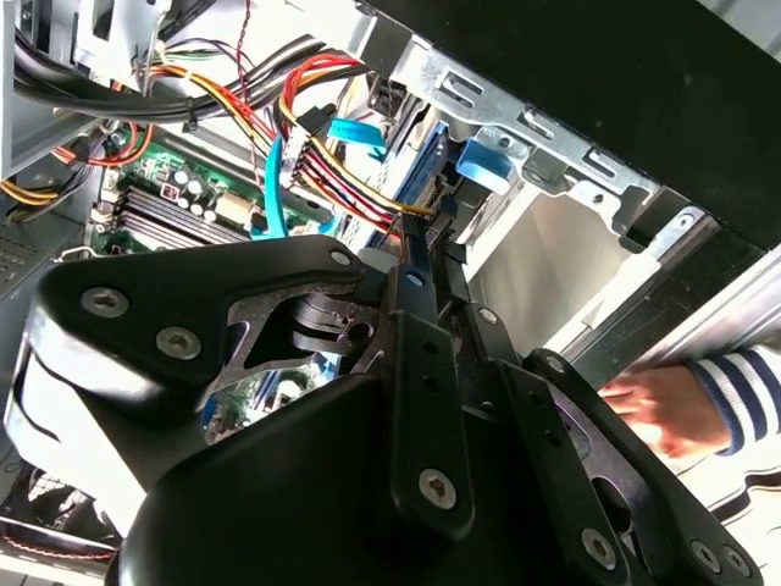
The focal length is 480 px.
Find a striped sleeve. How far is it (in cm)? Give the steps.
Pixel: (741, 383)
Edges: (732, 354), (763, 438)
Apparent size = √((763 - 732)² + (438 - 354)²) = 90 px
True size ≈ 6.6 cm
Distance from the camera = focal length × true size / apparent size = 480 × 6.6 / 90 = 35.2 cm
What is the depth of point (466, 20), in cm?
11.3
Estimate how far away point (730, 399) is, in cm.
36.9
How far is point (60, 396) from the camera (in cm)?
7.2
